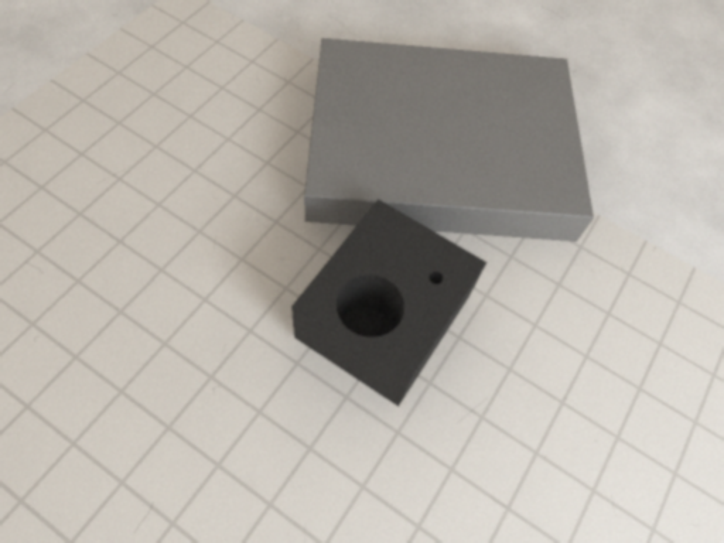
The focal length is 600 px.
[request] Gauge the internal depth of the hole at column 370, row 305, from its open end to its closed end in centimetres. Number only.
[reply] 4.2
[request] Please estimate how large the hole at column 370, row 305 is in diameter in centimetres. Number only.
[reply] 3.5
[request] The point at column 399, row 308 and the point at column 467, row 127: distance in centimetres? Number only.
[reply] 13.7
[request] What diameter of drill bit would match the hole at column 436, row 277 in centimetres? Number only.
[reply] 0.8
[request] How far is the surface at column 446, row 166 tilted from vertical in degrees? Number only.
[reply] 90
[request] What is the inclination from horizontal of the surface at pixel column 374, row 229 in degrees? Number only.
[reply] 0
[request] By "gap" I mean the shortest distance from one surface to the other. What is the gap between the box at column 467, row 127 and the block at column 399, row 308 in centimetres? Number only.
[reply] 0.8
